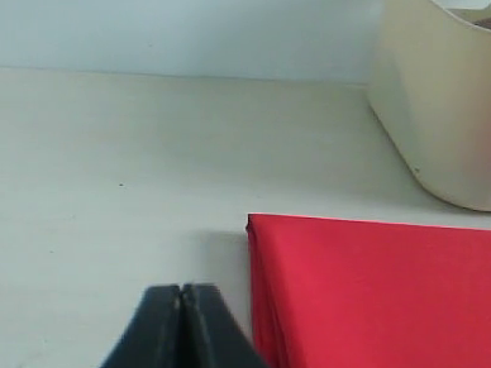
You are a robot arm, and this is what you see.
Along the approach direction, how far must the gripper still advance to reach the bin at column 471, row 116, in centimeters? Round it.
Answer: Roughly 33 centimeters
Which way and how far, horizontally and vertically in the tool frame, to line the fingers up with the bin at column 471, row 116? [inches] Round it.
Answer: 8 inches to the right / 2 inches down
